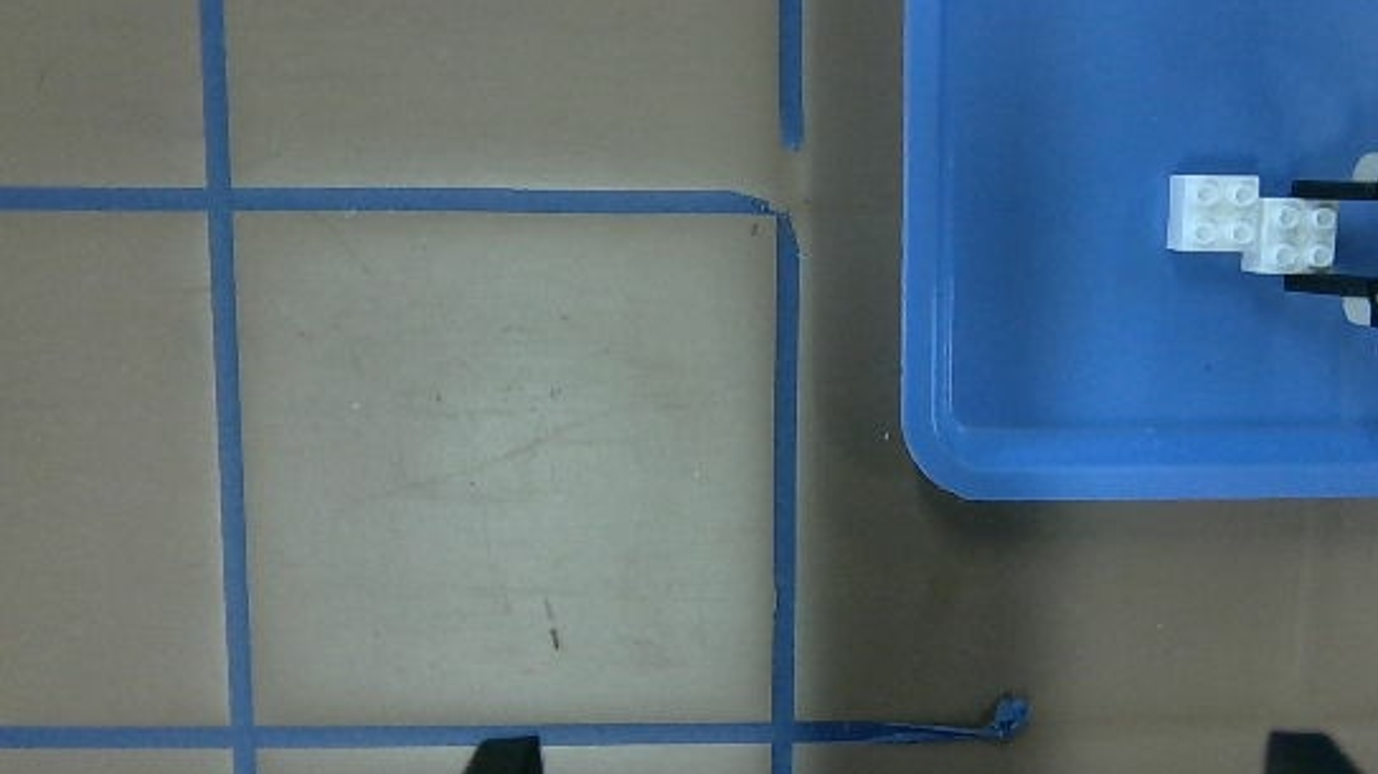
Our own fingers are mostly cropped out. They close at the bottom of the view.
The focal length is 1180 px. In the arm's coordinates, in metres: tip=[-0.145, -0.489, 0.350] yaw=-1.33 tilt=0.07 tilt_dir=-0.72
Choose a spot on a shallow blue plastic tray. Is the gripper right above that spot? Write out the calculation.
Shallow blue plastic tray: pixel (1130, 16)
Spot straight below the gripper: (810, 394)
Offset right in the image ≈ 0.140 m
Offset up in the image ≈ 0.160 m
Image right, in the arm's axes = (cos(yaw), sin(yaw)) = (cos(-1.33), sin(-1.33)) = (0.238, -0.971)
Image up, in the arm's axes = (-sin(yaw), cos(yaw)) = (0.971, 0.238)
Move = offset right × image right + offset up × image up = 0.140 × (0.238, -0.971) + 0.160 × (0.971, 0.238) = (0.189, -0.098) m
Target = tip + move = (-0.145, -0.489) + (0.189, -0.098) = (0.044, -0.587) m
Distance to move = √(0.189² + (-0.098)²) = 0.213 m
Lined up (within 0.02 m)? 0.213 ≥ 0.02, so no
